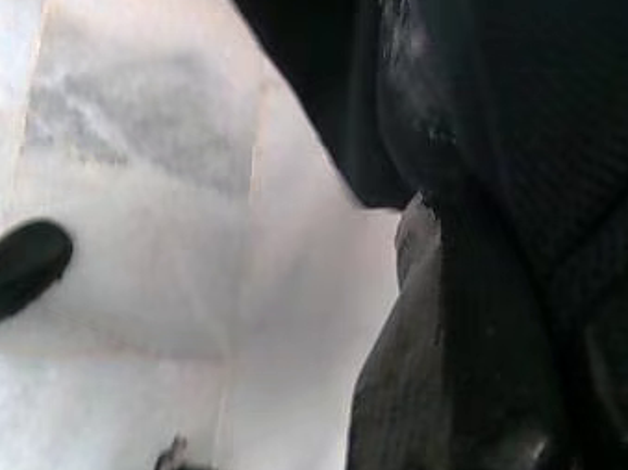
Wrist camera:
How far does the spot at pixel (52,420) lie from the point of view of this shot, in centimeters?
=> Around 76 centimeters
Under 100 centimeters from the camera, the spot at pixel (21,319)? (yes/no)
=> Yes
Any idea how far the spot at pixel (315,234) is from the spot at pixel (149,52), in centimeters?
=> Around 29 centimeters
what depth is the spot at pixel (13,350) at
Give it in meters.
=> Around 0.78 meters
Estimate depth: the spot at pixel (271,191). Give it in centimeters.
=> Around 83 centimeters
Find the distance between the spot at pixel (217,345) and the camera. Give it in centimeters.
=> Around 78 centimeters
